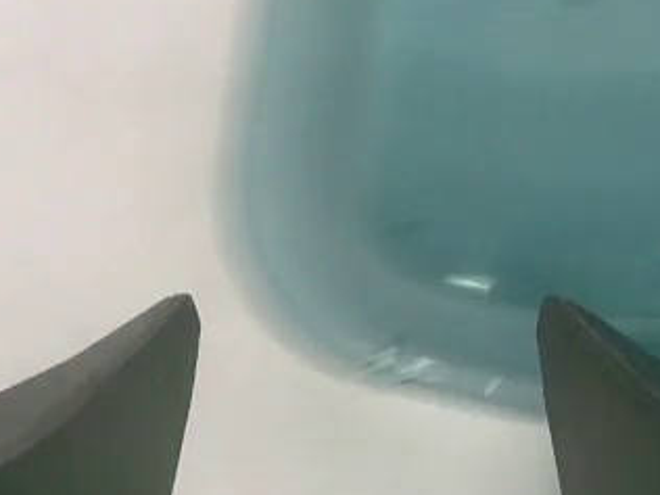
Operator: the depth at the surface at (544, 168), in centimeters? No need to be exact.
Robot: Maybe 37 cm.
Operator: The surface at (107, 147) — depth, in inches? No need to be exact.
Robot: Roughly 17 in.
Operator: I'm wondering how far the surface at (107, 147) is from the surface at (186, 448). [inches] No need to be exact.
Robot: Straight line: 6 in.
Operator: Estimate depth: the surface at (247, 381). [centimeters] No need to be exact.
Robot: Somewhere near 41 cm.
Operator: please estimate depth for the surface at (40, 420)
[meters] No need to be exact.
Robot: It's about 0.09 m away.
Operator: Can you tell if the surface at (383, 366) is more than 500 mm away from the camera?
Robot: nope
